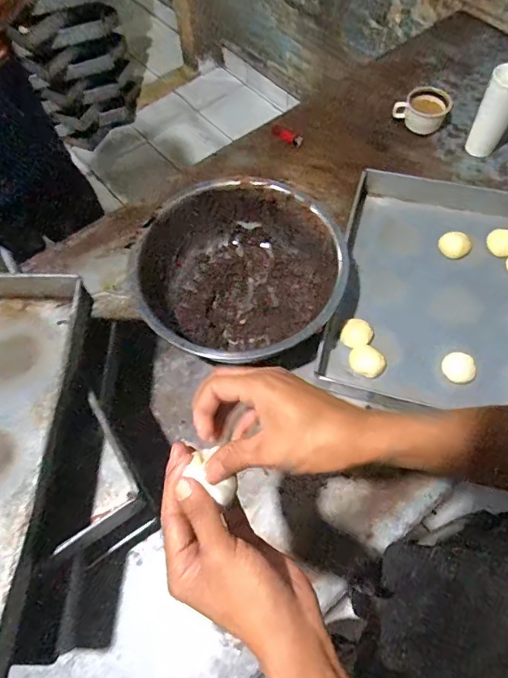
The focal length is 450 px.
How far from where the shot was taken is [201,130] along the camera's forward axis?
213.7 centimetres

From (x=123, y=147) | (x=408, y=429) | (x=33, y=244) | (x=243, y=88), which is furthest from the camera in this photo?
(x=243, y=88)

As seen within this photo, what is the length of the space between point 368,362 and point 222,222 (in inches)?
15.29

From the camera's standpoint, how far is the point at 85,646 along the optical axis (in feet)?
1.897

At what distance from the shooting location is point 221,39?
7.005 ft

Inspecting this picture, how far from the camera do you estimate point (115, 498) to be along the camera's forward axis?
1.887ft

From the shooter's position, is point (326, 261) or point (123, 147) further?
point (123, 147)

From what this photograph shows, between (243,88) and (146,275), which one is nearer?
(146,275)

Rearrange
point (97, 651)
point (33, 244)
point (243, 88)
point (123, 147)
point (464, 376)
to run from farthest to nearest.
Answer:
point (243, 88) → point (123, 147) → point (33, 244) → point (464, 376) → point (97, 651)

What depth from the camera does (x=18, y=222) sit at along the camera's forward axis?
3.488ft

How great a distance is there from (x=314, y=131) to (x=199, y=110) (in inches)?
63.00

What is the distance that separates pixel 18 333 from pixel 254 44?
1.988m

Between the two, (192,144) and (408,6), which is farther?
(192,144)

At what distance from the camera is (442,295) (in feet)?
2.722

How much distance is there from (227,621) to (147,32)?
2783mm

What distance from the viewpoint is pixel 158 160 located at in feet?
6.863

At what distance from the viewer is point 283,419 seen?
33.5 cm

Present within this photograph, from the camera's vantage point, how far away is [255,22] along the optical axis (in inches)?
76.02

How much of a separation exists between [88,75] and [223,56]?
26.58 inches

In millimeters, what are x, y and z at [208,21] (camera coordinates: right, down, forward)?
(-213, -1488, 2099)

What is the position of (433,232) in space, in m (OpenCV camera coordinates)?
(0.356, -0.211, 0.889)

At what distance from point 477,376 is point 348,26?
4.771 ft

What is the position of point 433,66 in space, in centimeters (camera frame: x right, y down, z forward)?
(44.3, -67.2, 110.7)
